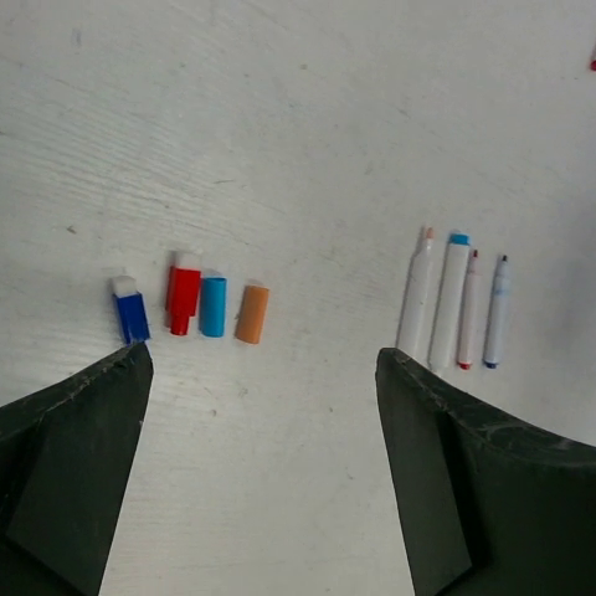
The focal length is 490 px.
Should the end effector go left or right so it's aligned with the blue cap at (x=215, y=286)? left
Left of the end effector or right of it, where's the thin white pen at (x=474, y=278)? right
how far do the fingers have to go forward to get to the thin white pen at (x=474, y=278)
Measure in inches. Number only. 6.0
Find: distance between gripper tips and the orange cap at (x=256, y=297). Measure in inches. Number only. 4.6
Need depth of the blue cap at (x=215, y=286) from the camera. Measure in inches. Number only. 9.8
